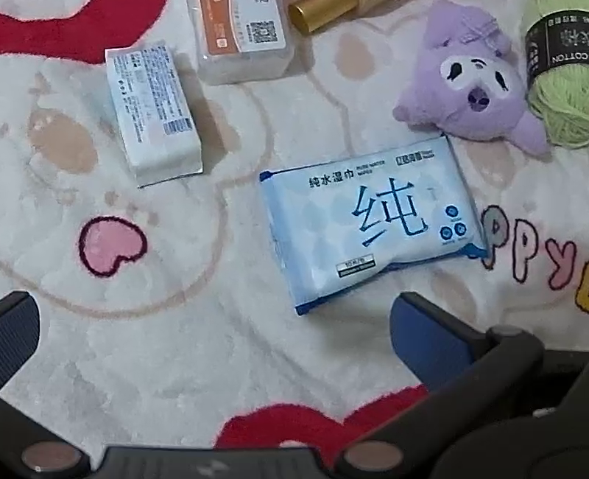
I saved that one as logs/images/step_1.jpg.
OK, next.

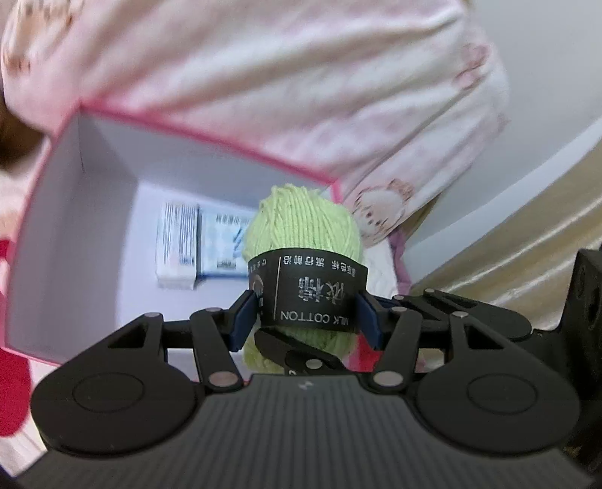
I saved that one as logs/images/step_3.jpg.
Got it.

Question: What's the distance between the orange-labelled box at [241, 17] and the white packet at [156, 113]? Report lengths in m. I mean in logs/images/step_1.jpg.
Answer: 0.065 m

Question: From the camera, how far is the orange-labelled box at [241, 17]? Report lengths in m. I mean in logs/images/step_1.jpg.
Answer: 0.262 m

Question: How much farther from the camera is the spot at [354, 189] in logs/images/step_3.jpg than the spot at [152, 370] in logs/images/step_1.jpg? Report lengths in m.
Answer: 0.084 m

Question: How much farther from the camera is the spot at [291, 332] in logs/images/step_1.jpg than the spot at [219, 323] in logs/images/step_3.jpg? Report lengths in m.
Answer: 0.179 m

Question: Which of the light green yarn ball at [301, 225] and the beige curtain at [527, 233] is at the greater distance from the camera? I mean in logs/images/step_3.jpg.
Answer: the beige curtain

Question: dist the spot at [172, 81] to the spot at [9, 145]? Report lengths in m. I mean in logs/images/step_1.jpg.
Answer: 0.100 m

